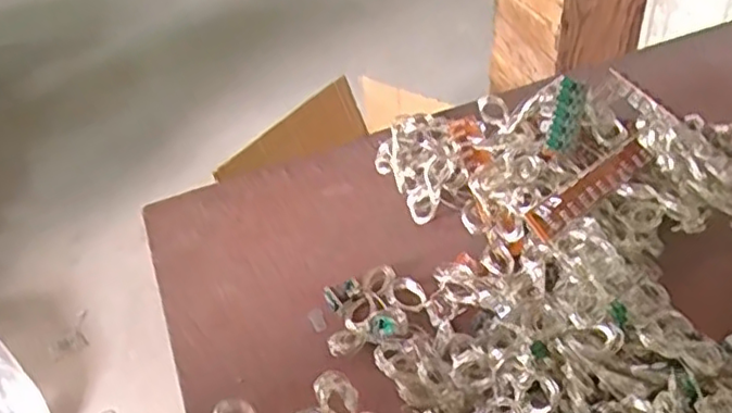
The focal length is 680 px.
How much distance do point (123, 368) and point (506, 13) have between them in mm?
1003

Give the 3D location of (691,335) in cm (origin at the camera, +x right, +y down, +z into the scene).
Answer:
(16.8, 6.7, 35.1)

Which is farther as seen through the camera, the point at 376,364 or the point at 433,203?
the point at 433,203

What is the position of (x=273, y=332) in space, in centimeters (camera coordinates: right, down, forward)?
(-5.8, 7.8, 42.3)

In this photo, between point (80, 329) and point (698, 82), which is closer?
point (698, 82)

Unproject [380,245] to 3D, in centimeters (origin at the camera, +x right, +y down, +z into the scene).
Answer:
(1.0, 2.7, 47.5)

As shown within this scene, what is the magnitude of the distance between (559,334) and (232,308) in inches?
8.31

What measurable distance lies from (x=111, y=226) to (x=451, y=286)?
1.310 m

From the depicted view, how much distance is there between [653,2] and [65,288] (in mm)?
1303

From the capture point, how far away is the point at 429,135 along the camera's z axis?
53.3 cm

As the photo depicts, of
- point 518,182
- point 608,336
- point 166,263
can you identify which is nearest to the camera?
point 608,336

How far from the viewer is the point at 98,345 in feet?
4.438

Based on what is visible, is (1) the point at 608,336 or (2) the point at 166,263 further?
(2) the point at 166,263

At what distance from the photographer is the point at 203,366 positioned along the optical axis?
0.414 m

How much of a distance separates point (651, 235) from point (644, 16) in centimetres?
95.2

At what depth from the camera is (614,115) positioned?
0.471 metres

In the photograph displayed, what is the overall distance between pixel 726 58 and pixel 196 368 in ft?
1.708

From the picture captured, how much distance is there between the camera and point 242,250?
1.573 ft

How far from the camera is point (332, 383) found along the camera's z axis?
262mm

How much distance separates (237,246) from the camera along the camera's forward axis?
0.483 metres

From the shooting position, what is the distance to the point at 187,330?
0.439 meters

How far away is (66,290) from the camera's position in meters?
1.455

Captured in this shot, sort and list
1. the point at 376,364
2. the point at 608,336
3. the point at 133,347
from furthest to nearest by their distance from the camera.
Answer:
1. the point at 133,347
2. the point at 376,364
3. the point at 608,336
